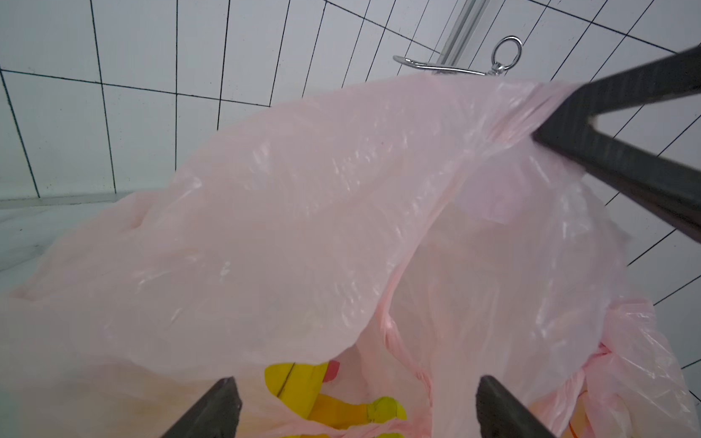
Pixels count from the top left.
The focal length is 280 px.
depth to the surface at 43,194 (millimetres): 340
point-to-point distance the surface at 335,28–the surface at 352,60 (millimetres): 66
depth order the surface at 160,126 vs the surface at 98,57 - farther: surface at 160,126
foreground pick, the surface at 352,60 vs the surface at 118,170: surface at 118,170
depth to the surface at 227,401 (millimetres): 83
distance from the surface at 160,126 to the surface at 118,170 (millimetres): 86
